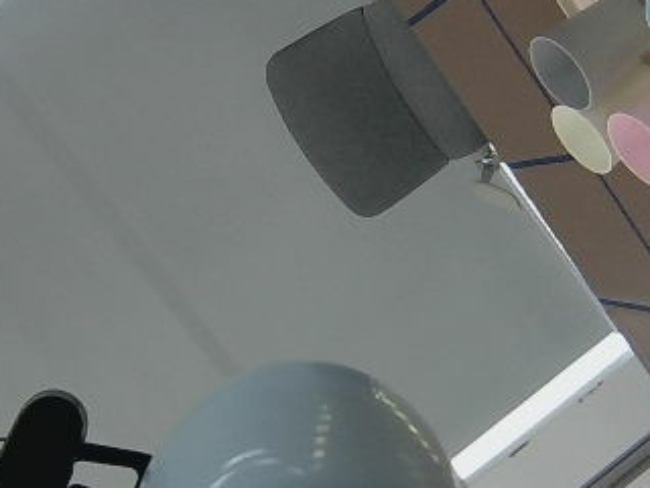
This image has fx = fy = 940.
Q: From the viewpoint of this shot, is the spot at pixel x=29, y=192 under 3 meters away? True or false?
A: True
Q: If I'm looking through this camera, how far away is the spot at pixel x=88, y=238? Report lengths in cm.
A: 214.8 centimeters
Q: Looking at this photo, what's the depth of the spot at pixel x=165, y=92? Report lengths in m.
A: 2.154 meters
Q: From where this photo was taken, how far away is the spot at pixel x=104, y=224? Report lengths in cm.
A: 215.3 centimeters
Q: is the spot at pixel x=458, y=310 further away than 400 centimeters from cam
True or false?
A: False
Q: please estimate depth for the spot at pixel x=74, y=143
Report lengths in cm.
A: 212.3 centimeters
